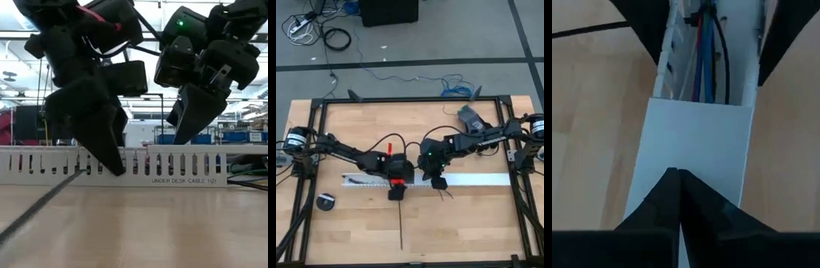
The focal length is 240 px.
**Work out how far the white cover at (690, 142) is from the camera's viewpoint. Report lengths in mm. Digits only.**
111

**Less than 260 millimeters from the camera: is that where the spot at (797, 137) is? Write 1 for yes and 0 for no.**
1

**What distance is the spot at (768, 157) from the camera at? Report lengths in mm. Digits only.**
158

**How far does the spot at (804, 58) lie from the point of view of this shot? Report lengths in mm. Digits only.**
165

